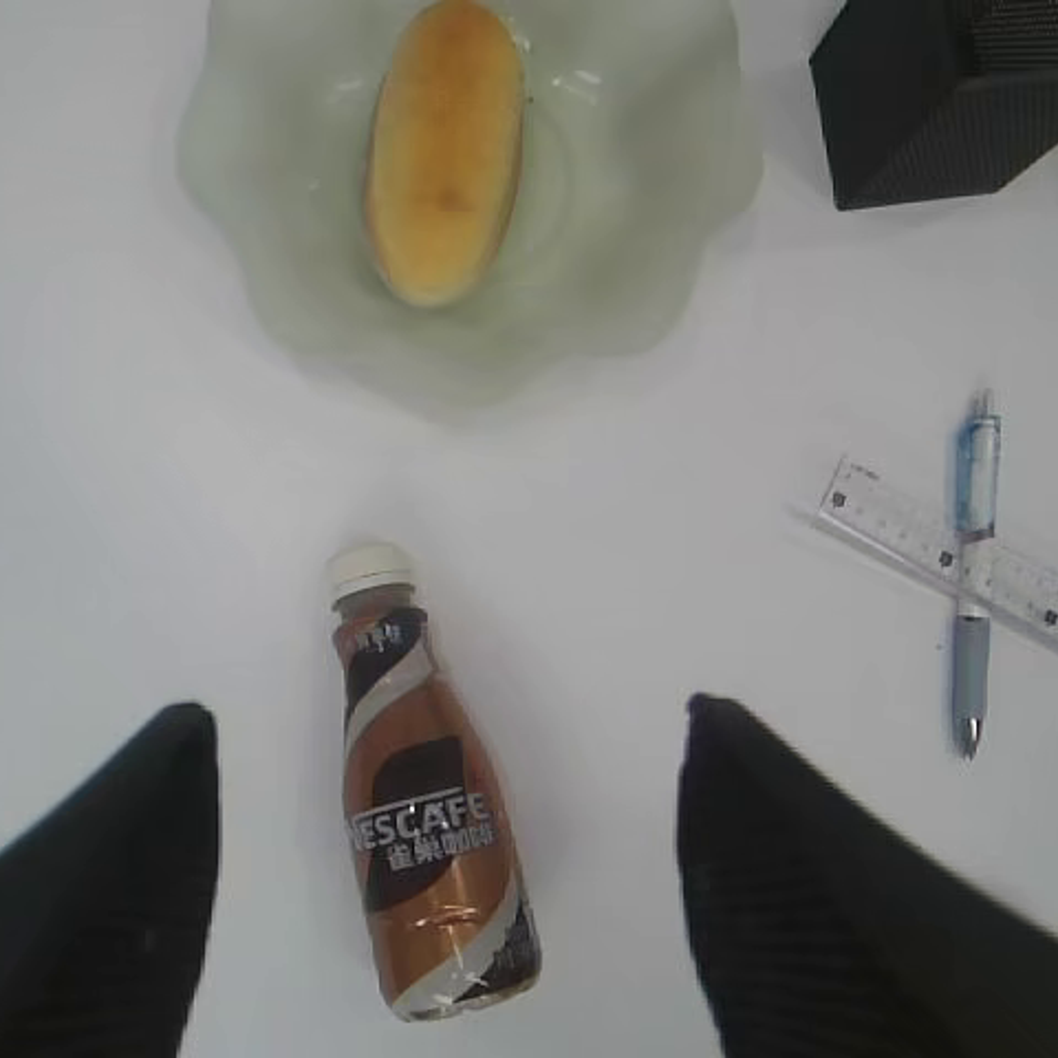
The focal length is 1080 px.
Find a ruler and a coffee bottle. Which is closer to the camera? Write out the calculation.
Ruler: at (979, 574), depth ≈ 43.7 cm
Coffee bottle: at (428, 838), depth ≈ 36.9 cm
Compare the depths: 36.9 < 43.7
Closer: coffee bottle
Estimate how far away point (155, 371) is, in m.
0.451
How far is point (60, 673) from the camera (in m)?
0.432
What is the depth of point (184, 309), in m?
0.455
